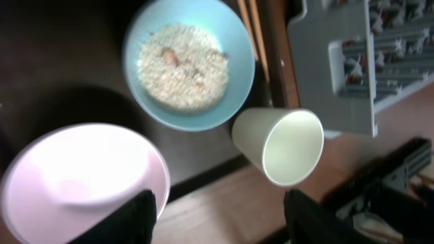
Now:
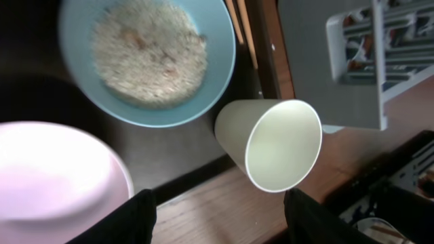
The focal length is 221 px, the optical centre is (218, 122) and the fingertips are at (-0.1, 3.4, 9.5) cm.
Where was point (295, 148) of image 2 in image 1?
[300, 150]
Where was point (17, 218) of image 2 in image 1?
[69, 203]
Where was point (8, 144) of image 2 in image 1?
[74, 141]
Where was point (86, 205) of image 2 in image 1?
[125, 194]
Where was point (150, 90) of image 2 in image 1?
[183, 99]
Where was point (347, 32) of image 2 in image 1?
[346, 53]
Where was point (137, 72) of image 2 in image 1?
[173, 85]
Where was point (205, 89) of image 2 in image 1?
[227, 99]
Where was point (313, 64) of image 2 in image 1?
[317, 78]
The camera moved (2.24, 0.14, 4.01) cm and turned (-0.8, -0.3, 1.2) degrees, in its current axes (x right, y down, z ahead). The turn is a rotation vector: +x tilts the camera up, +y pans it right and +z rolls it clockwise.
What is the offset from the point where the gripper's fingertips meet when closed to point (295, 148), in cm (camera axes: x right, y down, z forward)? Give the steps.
In image 1: (300, 150)
Lens distortion: small
Corrected for the turn = (300, 150) rotated by (0.8, 0.3, -1.2) degrees = (302, 145)
Disparity in x = 302 - 295 = 7 px, too small to triangulate
Depth ≈ 20.5 cm
Right of the camera = (x - centre x) × depth / focal length = (295 - 218) × 20.5 / 221 = 7.1 cm
Down from the camera = (y - centre y) × depth / focal length = (148 - 122) × 20.5 / 221 = 2.4 cm
From the fingertips = (right, down, depth) - fingertips = (7.1, 2.4, 20.5) - (-0.1, 3.4, 9.5) = (7.2, -1.0, 11.0) cm
Would closing now pinch that exact spot? no
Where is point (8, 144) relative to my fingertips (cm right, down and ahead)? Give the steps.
In image 1: (74, 141)
Lens distortion: small
Corrected for the turn = (74, 141) rotated by (0.8, 0.3, -1.2) degrees = (76, 141)
Disparity in x = 76 - 8 = 68 px
Pixels from centre = 76 - 218 = -142 px
Depth = (focal length × move right - pixels from centre × move ahead) / disparity = (221 × 2.24 - (-142) × 4.01) / 68 = (495.04 - (-569.42)) / 68 = 1064.46 / 68 = 15.7 cm
Right of the camera ≈ -15.2 cm
Down from the camera ≈ 1.5 cm
From the fingertips = (right, down, depth) - fingertips = (-15.2, 1.5, 15.7) - (-0.1, 3.4, 9.5) = (-15.1, -1.9, 6.2) cm
Would closing now pinch that exact spot? no
